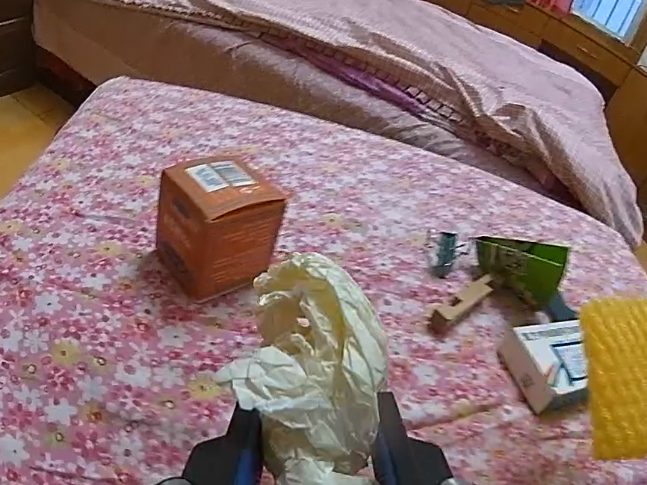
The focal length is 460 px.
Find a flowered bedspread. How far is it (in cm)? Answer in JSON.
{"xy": [31, 360], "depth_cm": 15.8}
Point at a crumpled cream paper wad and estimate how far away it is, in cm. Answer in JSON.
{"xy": [322, 382], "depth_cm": 9.5}
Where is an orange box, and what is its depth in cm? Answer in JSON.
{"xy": [221, 226], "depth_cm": 18.6}
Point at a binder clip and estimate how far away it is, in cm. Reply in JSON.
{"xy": [441, 252], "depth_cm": 27.8}
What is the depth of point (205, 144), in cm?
31.1
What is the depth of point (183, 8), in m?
0.910
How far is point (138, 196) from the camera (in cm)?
25.1
